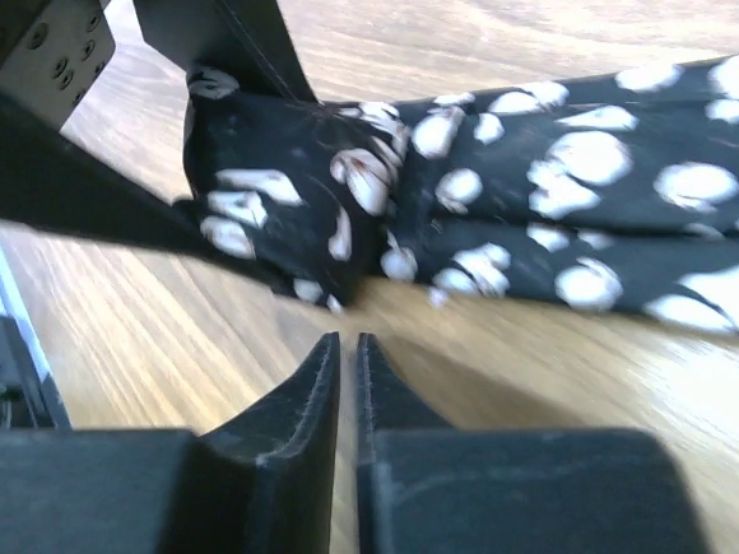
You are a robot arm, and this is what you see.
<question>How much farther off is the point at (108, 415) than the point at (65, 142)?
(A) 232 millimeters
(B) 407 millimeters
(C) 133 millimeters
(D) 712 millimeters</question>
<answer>(C) 133 millimeters</answer>
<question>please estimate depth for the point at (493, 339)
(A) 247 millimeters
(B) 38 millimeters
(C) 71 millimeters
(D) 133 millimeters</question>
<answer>(D) 133 millimeters</answer>
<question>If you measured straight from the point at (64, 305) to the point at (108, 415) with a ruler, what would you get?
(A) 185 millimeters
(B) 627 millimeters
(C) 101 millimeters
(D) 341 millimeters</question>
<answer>(C) 101 millimeters</answer>
